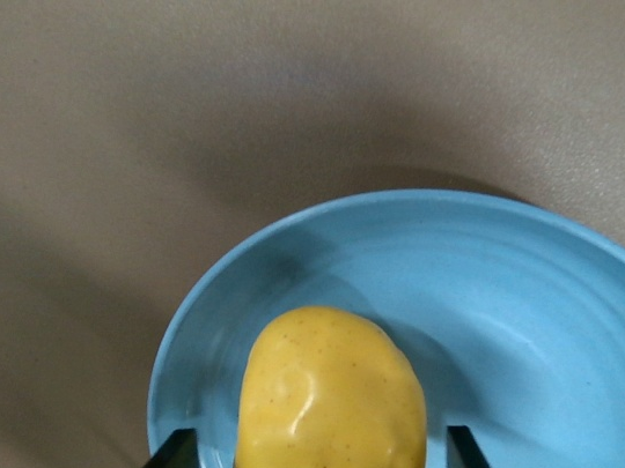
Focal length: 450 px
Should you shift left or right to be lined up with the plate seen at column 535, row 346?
right
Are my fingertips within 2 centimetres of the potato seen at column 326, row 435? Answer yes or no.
no
